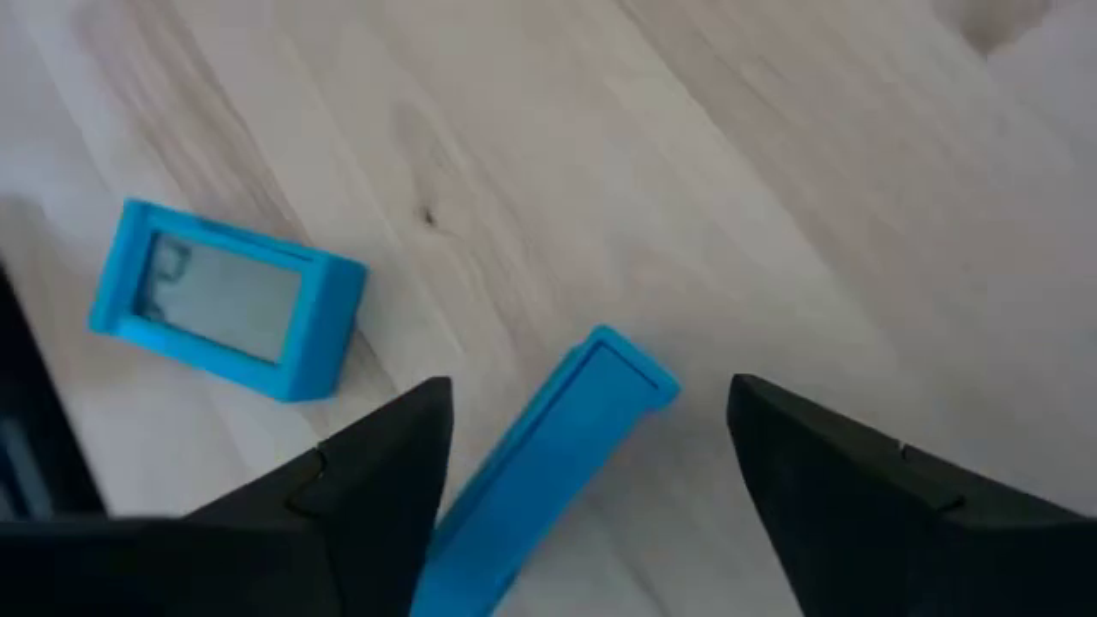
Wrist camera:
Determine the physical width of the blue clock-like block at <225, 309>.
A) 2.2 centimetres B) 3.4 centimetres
B
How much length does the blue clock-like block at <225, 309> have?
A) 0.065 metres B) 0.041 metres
A
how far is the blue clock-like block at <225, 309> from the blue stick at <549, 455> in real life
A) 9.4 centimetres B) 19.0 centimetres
A
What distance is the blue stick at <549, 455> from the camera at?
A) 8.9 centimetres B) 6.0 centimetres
A
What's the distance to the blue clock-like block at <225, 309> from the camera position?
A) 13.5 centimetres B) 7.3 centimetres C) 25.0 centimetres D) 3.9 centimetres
A
